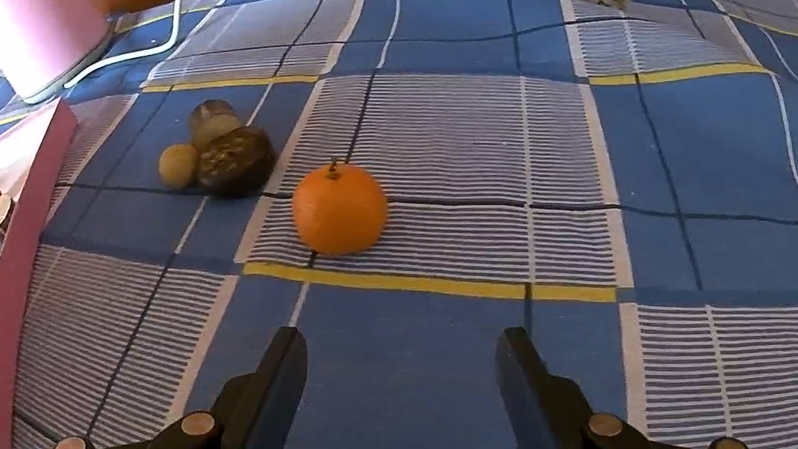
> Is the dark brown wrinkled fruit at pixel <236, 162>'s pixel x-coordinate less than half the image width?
yes
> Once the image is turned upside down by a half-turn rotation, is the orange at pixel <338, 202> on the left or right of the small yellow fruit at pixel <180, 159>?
left
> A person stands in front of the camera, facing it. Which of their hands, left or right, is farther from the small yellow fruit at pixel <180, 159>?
left
